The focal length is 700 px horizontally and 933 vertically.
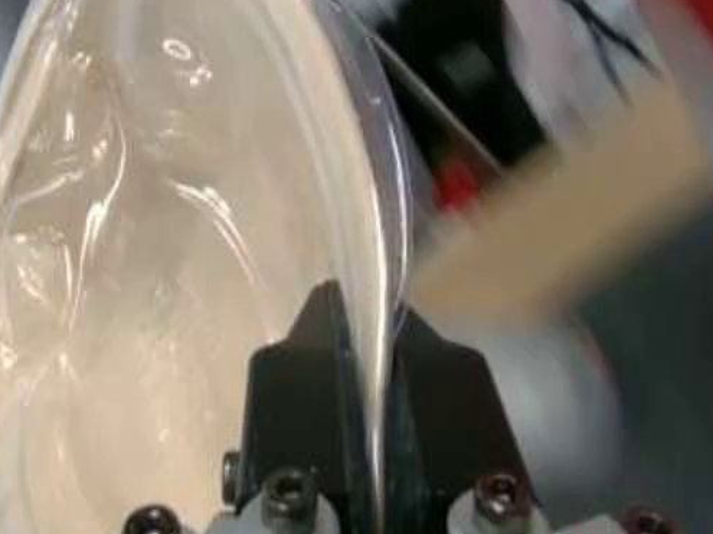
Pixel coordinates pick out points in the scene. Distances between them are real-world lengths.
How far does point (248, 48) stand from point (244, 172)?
0.024m

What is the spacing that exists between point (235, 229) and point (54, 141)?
0.192 feet

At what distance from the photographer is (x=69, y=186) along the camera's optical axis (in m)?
0.190

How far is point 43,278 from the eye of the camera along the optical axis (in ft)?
0.630

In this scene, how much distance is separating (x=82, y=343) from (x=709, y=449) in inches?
9.75

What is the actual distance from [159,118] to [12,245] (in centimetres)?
5.5

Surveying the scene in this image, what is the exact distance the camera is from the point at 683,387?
0.327m

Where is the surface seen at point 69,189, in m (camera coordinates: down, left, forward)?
(-0.017, 0.081, 0.190)

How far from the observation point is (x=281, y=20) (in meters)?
0.139

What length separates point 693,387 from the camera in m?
0.322

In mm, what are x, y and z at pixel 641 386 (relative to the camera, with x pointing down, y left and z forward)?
(43, -136, 345)

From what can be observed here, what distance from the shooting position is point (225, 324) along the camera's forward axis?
0.584ft

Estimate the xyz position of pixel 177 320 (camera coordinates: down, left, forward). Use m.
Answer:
(0.011, 0.048, 0.184)

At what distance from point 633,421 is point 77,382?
0.833 feet

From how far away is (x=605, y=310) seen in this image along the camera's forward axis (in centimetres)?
40.2

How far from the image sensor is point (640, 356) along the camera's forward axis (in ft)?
1.176

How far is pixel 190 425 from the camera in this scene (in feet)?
0.588
